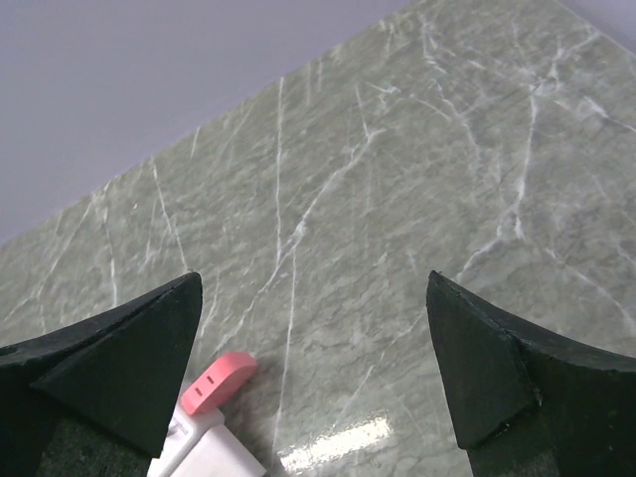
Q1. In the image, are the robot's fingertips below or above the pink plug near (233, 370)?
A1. above

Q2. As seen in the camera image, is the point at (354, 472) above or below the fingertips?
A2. below

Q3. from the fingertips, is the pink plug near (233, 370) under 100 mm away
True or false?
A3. false

